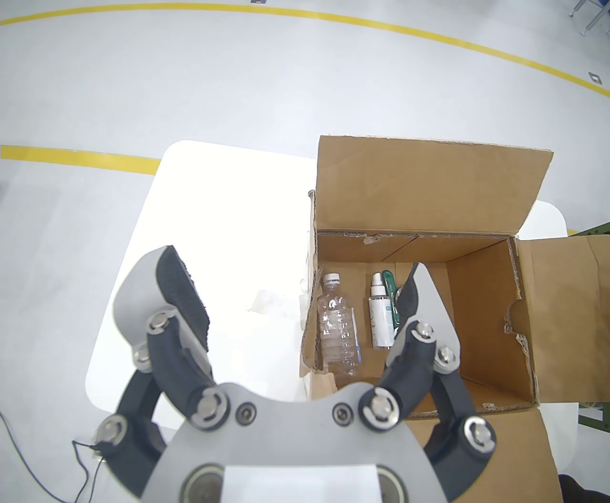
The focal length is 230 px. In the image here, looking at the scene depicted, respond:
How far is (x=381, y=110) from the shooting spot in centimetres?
132.6

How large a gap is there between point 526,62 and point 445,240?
242.1cm

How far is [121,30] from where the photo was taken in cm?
147.7

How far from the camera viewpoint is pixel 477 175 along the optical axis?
26.9 cm

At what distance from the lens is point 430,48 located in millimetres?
1482

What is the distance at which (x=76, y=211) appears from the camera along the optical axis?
3.676 feet

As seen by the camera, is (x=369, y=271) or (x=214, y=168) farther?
(x=214, y=168)

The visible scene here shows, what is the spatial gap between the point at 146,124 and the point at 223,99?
0.47 meters

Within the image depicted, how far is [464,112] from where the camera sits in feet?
4.41

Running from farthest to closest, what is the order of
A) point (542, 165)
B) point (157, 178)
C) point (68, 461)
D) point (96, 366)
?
point (68, 461), point (157, 178), point (96, 366), point (542, 165)

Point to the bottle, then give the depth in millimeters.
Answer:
(338, 328), 385 millimeters

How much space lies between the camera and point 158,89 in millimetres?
1333

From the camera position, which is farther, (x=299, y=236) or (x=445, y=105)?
(x=445, y=105)

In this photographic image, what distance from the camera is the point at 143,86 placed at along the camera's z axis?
52.69 inches

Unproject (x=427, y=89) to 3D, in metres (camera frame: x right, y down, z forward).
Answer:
(0.823, -1.045, 1.380)

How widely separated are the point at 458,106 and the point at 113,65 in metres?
2.26

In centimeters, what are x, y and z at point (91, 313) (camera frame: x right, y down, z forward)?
(-95.5, 27.6, 100.2)

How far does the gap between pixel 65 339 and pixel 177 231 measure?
104.8 centimetres
